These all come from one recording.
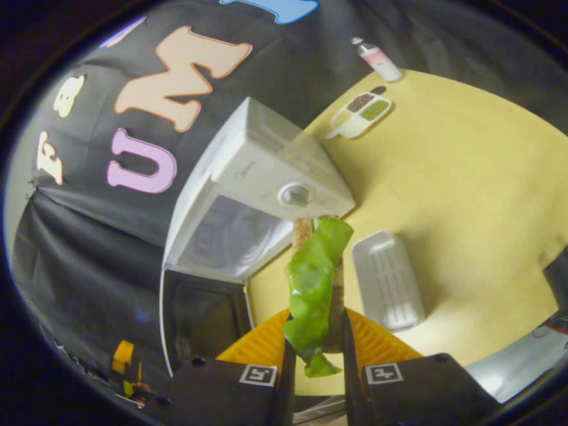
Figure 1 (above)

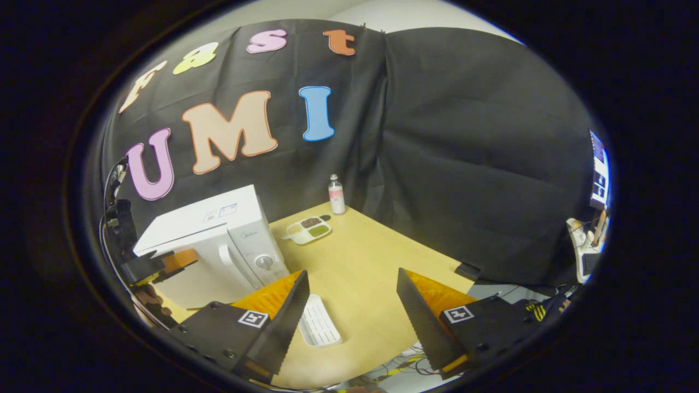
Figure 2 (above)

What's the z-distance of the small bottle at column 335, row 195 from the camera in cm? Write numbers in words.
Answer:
Seventy-two centimetres
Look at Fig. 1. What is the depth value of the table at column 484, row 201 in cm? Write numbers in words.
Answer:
Eighteen centimetres
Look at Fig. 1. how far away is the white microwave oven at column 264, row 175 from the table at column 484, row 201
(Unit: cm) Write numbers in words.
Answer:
Thirty-one centimetres
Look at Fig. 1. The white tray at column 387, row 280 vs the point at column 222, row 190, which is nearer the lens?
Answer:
The white tray at column 387, row 280
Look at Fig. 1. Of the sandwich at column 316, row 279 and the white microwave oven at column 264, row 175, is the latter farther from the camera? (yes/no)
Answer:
Yes
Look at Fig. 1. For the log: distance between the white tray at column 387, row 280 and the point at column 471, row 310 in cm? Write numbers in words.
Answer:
Thirteen centimetres
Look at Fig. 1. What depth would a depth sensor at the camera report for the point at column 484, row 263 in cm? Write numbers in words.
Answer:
Fifteen centimetres
